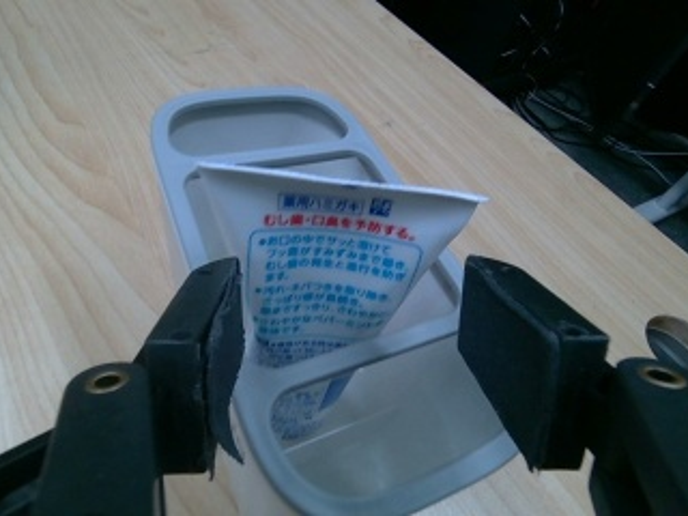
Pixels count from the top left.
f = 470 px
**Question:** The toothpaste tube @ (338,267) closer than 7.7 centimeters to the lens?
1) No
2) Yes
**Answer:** 1

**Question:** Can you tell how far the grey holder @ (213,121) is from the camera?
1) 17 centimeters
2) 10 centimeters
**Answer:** 1

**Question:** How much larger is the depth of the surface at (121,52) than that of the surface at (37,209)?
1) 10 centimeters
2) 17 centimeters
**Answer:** 1

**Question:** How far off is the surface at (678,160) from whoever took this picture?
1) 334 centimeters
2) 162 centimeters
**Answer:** 2

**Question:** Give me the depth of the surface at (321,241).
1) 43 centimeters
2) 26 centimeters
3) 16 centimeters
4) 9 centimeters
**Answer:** 4

